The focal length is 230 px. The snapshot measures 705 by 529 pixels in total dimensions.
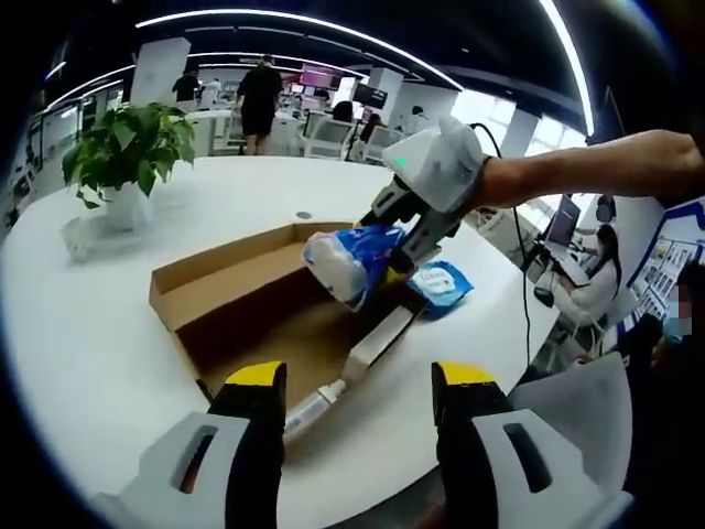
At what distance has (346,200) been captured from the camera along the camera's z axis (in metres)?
0.743

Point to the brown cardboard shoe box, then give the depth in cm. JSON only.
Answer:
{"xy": [209, 289], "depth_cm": 26.4}

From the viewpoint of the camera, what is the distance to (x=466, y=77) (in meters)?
3.778

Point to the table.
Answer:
[89,330]

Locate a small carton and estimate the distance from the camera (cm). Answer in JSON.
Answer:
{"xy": [380, 335], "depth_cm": 28.0}

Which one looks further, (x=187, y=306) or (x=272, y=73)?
(x=272, y=73)

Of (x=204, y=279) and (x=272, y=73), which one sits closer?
(x=204, y=279)

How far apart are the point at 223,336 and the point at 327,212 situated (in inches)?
18.44

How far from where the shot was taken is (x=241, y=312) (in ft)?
0.812

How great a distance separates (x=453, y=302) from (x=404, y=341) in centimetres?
14.0

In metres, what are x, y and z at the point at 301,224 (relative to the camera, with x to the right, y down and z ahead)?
(-0.119, -0.076, 0.448)

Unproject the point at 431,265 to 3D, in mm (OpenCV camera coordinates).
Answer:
(156, 6, 505)

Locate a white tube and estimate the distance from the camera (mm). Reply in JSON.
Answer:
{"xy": [313, 407], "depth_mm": 216}

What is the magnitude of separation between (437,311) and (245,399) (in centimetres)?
39.5

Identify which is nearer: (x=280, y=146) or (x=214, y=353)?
(x=214, y=353)

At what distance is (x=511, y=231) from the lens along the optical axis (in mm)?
2234

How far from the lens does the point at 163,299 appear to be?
0.243 m

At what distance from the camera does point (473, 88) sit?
13.485 ft

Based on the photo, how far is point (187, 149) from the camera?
39.8 cm

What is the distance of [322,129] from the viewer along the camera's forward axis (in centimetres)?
224.3

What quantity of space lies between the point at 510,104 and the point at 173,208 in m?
5.932

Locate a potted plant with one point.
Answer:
(122, 154)
